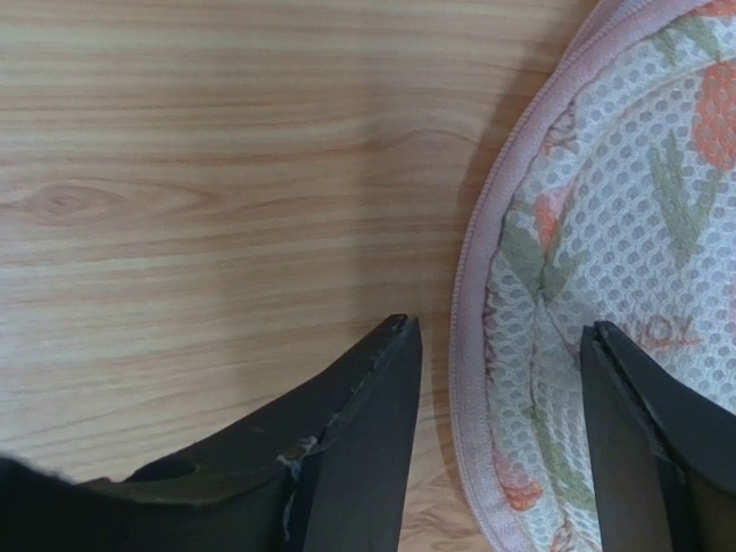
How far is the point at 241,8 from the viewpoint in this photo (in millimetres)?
126

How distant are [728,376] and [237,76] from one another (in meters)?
0.12

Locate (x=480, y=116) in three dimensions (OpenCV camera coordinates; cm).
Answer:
(2.2, -3.1, 14.2)

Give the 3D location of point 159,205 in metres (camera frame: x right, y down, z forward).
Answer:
(-0.035, -0.012, 0.133)

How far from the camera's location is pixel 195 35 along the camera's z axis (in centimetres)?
12.6

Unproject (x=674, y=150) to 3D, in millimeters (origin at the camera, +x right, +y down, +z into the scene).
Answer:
(62, -25, 140)

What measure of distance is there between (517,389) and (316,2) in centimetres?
8.3

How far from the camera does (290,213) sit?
13.9 cm

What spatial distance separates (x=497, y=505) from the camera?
0.16 meters

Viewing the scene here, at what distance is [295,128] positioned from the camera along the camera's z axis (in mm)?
134

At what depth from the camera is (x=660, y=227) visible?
142 mm

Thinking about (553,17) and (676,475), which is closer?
(676,475)

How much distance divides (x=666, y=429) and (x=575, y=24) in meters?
0.09

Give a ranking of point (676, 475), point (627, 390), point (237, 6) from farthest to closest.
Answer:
point (237, 6), point (627, 390), point (676, 475)

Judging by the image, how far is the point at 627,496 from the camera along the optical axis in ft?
0.28

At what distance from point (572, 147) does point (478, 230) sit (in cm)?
2.4

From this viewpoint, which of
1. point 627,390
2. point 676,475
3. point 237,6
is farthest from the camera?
point 237,6

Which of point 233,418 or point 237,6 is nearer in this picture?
point 237,6

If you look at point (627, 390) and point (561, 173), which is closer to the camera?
point (627, 390)

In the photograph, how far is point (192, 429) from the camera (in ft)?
0.48

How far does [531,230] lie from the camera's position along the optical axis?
14.0 cm

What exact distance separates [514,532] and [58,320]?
101 millimetres

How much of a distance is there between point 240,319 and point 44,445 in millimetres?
39
